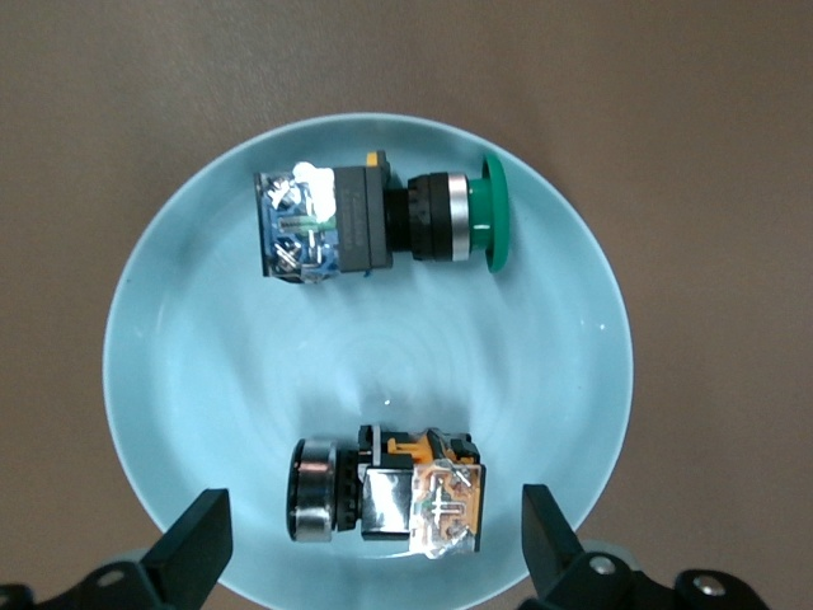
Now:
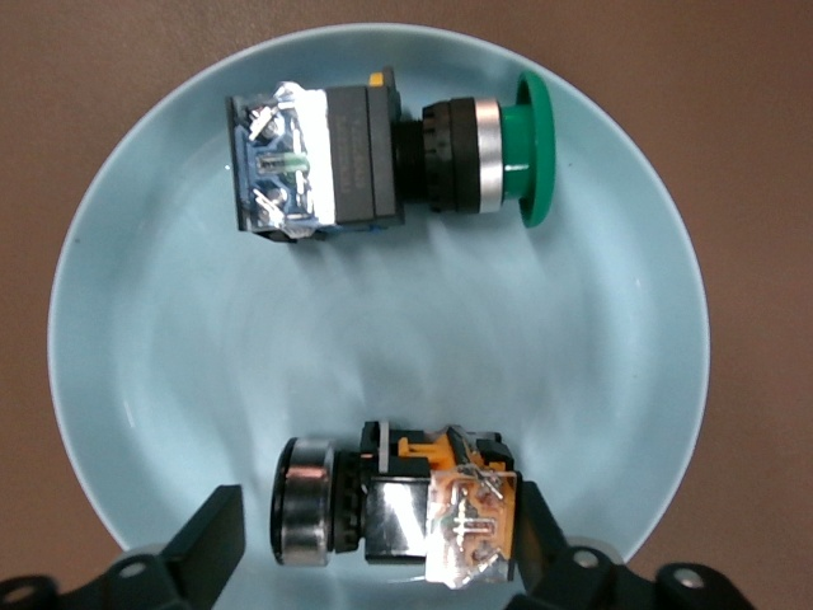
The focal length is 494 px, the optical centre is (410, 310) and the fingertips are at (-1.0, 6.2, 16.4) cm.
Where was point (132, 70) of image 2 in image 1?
[170, 138]
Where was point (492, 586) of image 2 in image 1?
[463, 556]
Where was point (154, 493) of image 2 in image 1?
[180, 480]
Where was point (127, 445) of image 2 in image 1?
[162, 441]
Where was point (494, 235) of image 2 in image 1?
[466, 275]
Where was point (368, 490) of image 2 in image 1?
[364, 480]
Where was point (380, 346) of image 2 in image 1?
[372, 363]
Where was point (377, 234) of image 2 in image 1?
[371, 275]
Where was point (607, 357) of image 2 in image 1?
[557, 372]
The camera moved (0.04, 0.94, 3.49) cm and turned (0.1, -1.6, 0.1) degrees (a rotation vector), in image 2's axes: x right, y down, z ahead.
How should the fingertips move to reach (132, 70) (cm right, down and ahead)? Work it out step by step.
Same point in image 1: (170, 138)
Lens distortion: small
With the camera's turn undone = (170, 138) rotated by (-0.1, 1.6, -0.1) degrees = (187, 142)
Disparity in y = 142 - 70 = 72 px
Pixels from centre = 142 - 310 = -168 px
Depth = (focal length * move down - pixels from centre * move ahead) / disparity = (494 * 0.94 - (-168) * 3.49) / 72 = (464.36 - (-586.32)) / 72 = 1050.68 / 72 = 14.6 cm
Right of the camera = (x - centre x) * depth / focal length = (132 - 410) * 14.6 / 494 = -8.2 cm
Down from the camera = (y - centre y) * depth / focal length = (70 - 310) * 14.6 / 494 = -7.1 cm
Offset = (right, down, depth) - fingertips = (-8.2, -7.1, 14.6) - (-1.0, 6.2, 16.4) = (-7.2, -13.3, -1.8) cm
Between the fingers? no
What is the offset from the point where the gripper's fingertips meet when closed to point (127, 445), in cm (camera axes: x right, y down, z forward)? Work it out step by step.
Same point in image 1: (162, 441)
Lens distortion: small
With the camera's turn undone = (162, 441) rotated by (-0.1, 1.6, -0.1) degrees = (179, 441)
Disparity in x = 179 - 127 = 52 px
Pixels from centre = 179 - 410 = -231 px
Depth = (focal length * move right - pixels from centre * move ahead) / disparity = (494 * 0.04 - (-231) * 3.49) / 52 = (19.76 - (-806.19)) / 52 = 825.95 / 52 = 15.9 cm
Right of the camera = (x - centre x) * depth / focal length = (127 - 410) * 15.9 / 494 = -9.1 cm
Down from the camera = (y - centre y) * depth / focal length = (445 - 310) * 15.9 / 494 = 4.3 cm
Offset = (right, down, depth) - fingertips = (-9.1, 4.3, 15.9) - (-1.0, 6.2, 16.4) = (-8.1, -1.9, -0.5) cm
Between the fingers? no
